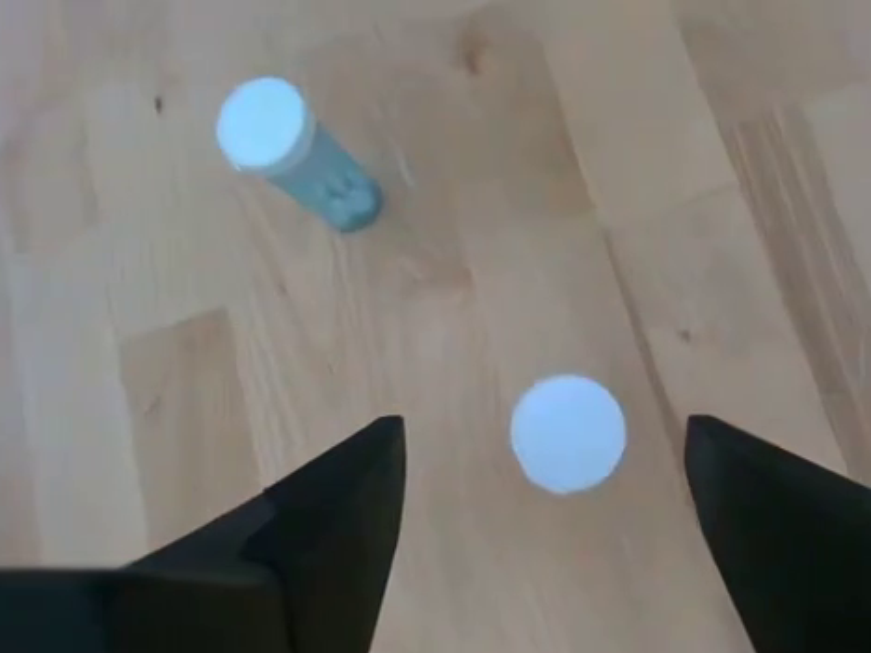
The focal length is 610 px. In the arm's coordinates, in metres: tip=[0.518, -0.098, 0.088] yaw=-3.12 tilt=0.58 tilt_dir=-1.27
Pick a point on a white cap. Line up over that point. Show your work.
White cap: pixel (568, 432)
Where the gripper would land: (561, 450)
Offset right in the picture ≈ 0.002 m
Offset up in the picture ≈ 0.004 m
Picture right, in the arm's axes = (cos(yaw), sin(yaw)) = (cos(-3.12), sin(-3.12)) = (-1.000, -0.022)
Picture up, in the arm's axes = (-sin(yaw), cos(yaw)) = (0.022, -1.000)
Move = offset right · picture right + offset up · picture up = 0.002 · (-1.000, -0.022) + 0.004 · (0.022, -1.000) = (-0.002, -0.004) m
New position = tip + move = (0.518, -0.098) + (-0.002, -0.004) = (0.516, -0.102) m
Distance to move = √((-0.002)² + (-0.004)²) = 0.004 m
Lined up to begin with (within 0.02 m)? 0.004 < 0.02, so yes
